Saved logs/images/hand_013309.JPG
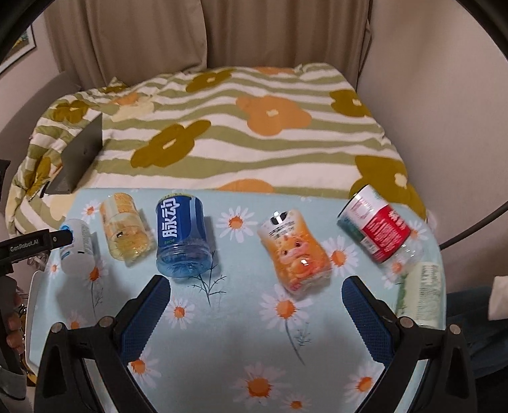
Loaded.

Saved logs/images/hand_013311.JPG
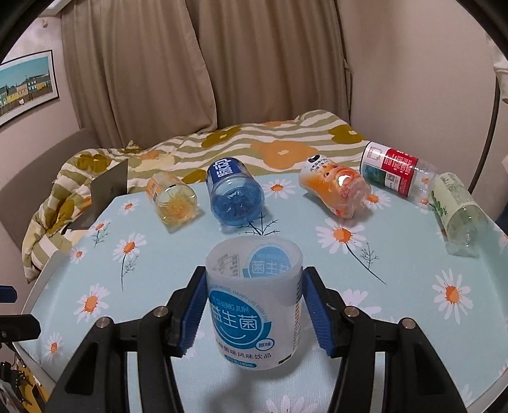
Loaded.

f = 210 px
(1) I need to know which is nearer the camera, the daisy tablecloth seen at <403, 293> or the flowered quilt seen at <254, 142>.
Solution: daisy tablecloth
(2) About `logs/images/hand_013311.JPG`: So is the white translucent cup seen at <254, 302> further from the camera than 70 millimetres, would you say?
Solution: Yes.
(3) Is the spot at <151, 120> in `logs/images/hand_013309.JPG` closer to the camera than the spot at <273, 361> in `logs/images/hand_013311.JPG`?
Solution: No.
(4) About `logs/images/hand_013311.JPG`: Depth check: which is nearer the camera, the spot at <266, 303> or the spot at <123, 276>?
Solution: spot at <266, 303>
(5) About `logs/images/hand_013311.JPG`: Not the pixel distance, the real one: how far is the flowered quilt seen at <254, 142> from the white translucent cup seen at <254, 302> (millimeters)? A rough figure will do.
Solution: 910
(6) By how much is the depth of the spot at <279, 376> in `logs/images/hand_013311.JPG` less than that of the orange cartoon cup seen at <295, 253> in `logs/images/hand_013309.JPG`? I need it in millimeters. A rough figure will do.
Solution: 86
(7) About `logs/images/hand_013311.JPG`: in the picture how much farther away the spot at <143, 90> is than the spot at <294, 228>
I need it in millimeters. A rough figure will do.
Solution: 991
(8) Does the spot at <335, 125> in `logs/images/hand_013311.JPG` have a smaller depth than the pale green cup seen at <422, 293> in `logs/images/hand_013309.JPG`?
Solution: No.
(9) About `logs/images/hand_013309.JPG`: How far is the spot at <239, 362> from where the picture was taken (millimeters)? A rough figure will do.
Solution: 183
